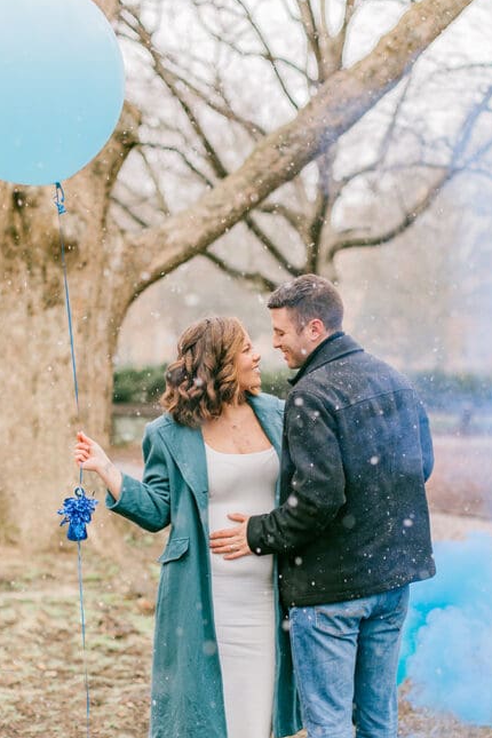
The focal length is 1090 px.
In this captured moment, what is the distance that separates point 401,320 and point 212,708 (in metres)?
33.0

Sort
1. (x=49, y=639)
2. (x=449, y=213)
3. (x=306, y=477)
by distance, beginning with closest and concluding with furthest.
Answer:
(x=306, y=477), (x=49, y=639), (x=449, y=213)

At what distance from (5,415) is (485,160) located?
7.73 metres

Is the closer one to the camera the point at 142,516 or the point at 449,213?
the point at 142,516

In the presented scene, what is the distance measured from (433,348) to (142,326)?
9492 mm

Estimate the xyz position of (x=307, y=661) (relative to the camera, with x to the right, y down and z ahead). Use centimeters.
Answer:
(17, 83, 307)

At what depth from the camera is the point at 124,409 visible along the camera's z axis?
65.5 ft

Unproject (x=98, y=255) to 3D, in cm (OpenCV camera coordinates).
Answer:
(-104, -80, 764)

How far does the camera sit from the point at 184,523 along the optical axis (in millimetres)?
3188

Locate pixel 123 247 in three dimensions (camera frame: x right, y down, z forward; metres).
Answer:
(-0.90, -0.88, 7.91)

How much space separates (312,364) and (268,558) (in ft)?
1.94

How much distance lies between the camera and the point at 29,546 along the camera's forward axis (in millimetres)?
7632

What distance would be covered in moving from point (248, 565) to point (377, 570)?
383 millimetres

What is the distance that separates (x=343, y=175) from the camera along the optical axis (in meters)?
12.6

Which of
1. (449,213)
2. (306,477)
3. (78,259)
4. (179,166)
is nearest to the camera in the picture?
(306,477)

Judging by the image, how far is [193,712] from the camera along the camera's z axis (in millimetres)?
3158

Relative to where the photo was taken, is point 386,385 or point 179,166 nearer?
point 386,385

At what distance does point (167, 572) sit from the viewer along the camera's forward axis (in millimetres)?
3226

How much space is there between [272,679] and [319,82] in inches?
284

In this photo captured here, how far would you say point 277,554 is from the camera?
3.19m

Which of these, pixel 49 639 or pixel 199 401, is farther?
pixel 49 639

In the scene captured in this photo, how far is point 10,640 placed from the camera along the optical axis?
608 cm

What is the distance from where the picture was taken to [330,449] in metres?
3.00
